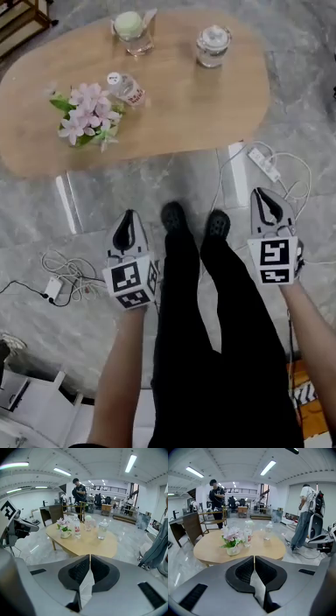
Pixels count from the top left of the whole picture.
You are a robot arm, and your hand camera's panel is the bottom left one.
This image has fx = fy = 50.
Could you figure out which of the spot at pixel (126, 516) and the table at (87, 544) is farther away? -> spot at pixel (126, 516)
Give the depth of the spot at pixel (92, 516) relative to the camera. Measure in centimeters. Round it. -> 275
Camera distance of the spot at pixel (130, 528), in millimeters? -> 1540
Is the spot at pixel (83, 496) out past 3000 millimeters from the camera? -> no
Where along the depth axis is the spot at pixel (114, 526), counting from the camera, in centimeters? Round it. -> 166
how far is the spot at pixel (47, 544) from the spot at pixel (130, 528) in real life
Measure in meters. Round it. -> 2.88
